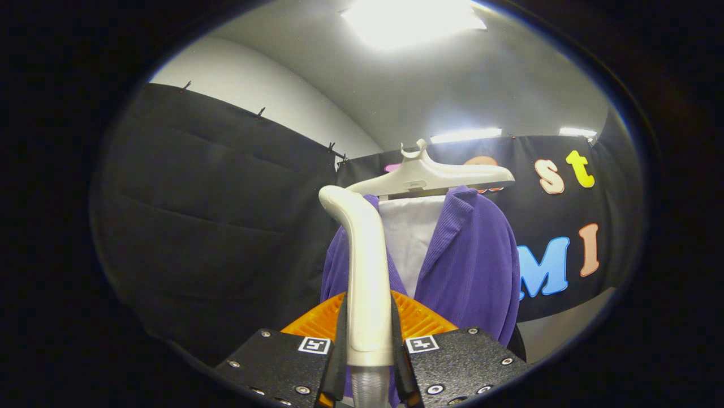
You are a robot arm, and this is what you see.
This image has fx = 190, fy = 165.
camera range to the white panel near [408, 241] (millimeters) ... 296
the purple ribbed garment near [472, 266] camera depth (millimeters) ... 218
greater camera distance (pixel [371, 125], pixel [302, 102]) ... pixel [371, 125]
